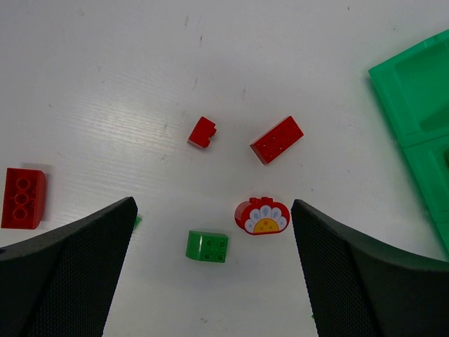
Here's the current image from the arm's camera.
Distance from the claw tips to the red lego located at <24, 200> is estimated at 25.2 cm.
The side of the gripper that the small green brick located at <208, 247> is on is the left.
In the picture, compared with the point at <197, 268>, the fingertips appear higher.
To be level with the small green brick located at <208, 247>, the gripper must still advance 5.7 cm.
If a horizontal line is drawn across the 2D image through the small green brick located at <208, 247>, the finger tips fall above it.
